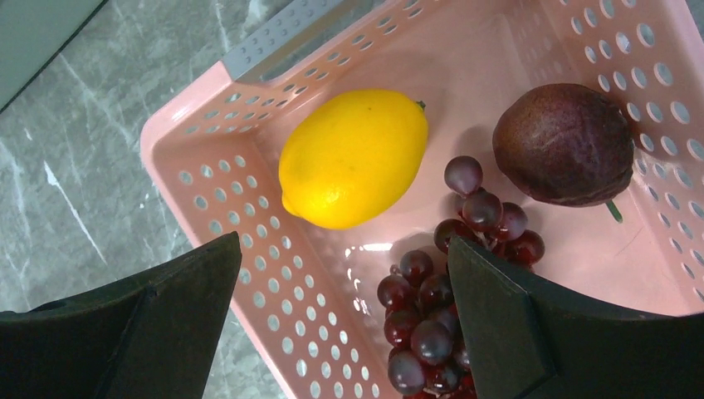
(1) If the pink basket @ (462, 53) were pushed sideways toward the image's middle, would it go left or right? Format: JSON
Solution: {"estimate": "left"}
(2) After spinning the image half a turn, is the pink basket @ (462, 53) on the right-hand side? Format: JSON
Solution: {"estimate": "no"}
